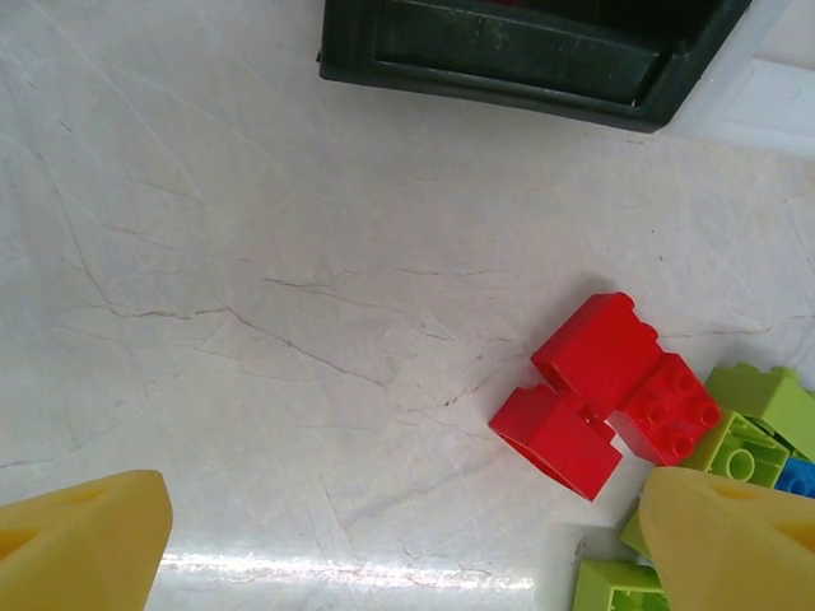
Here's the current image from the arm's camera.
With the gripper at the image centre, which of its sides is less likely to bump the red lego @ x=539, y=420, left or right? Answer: left
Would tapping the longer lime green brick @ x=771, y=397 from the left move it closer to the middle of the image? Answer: no
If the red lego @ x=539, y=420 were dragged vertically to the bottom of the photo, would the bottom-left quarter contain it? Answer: no
